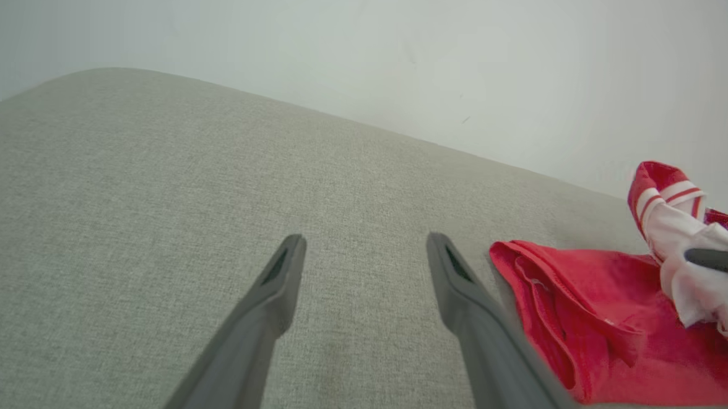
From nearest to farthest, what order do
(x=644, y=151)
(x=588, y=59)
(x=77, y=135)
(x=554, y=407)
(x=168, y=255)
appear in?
(x=554, y=407)
(x=168, y=255)
(x=77, y=135)
(x=588, y=59)
(x=644, y=151)

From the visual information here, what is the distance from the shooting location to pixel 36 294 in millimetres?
135

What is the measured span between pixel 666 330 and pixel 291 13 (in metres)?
0.615

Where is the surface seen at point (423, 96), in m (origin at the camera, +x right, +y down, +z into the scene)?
(0.118, -0.217, 0.608)

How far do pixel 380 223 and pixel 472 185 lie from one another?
14.8 cm

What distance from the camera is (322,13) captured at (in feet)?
1.675

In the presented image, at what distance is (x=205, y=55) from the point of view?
547 millimetres

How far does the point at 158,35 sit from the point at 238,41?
144 millimetres

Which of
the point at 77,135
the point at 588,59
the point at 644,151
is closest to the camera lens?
the point at 77,135

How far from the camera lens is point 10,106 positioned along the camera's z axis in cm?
25.1

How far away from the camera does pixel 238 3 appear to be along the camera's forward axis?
49.7 cm

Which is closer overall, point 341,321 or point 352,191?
point 341,321

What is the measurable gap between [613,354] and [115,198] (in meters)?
0.332

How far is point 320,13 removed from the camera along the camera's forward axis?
510 mm

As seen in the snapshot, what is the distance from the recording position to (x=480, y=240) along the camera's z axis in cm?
25.7

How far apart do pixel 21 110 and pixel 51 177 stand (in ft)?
0.428

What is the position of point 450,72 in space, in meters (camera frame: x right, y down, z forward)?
(0.165, -0.254, 0.580)

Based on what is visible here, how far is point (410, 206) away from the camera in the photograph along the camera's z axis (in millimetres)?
265

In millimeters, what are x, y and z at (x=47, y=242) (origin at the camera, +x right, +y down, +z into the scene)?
(-172, 21, 156)

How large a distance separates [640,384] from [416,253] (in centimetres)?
16.2

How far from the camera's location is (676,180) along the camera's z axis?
0.753ft

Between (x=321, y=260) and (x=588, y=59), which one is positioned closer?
(x=321, y=260)
